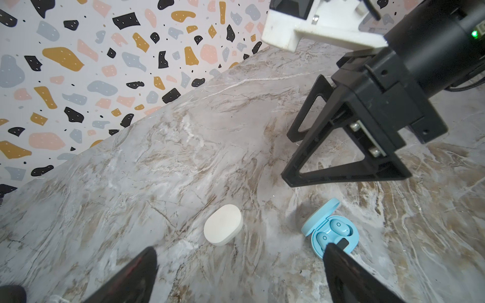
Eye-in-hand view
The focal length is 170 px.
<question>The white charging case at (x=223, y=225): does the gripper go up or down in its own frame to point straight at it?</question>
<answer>down</answer>
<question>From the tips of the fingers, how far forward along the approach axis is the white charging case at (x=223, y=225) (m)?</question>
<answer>roughly 0.110 meters</answer>
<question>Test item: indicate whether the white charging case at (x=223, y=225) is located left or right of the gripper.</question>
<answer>left</answer>
